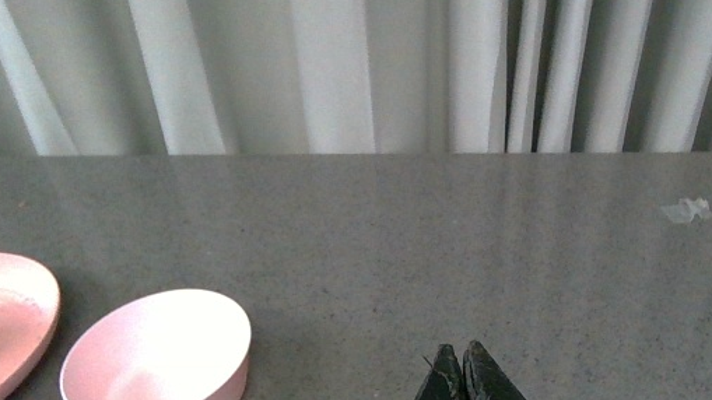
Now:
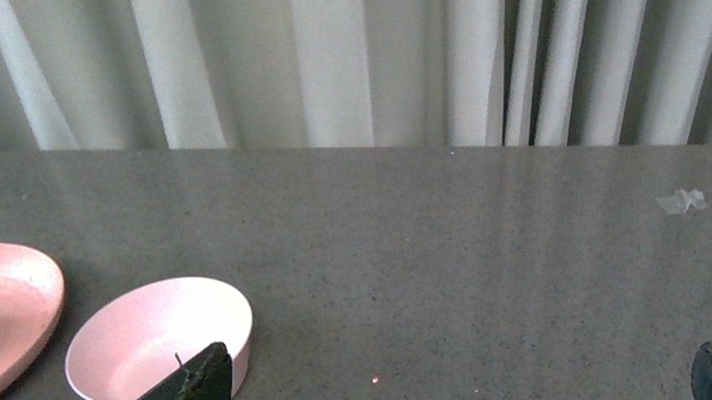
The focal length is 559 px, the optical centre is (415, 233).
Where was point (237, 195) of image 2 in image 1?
[236, 202]
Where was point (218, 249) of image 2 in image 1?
[217, 259]
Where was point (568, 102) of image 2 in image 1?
[571, 109]
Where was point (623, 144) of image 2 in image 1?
[627, 151]
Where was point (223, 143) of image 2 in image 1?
[222, 149]
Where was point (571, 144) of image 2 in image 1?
[574, 151]
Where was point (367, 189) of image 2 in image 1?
[368, 197]
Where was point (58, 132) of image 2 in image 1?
[55, 137]
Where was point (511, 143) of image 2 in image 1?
[513, 149]
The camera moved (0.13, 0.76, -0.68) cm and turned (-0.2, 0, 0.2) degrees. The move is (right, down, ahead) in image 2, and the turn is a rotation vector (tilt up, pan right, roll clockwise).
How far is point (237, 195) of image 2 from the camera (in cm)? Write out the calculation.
Match in image 1: (236, 202)
Lens distortion: small
Corrected for the turn = (236, 202) rotated by (0.2, 0, -0.2) degrees = (236, 201)
Parallax in y = 201 - 195 = 6 px, too small to triangulate
Depth ≈ 60.9 cm
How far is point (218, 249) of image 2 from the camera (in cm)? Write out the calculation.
Match in image 1: (217, 259)
Lens distortion: small
Corrected for the turn = (217, 259) rotated by (0.2, 0, -0.2) degrees = (217, 258)
Parallax in y = 258 - 249 = 9 px, too small to triangulate
Depth ≈ 52.3 cm
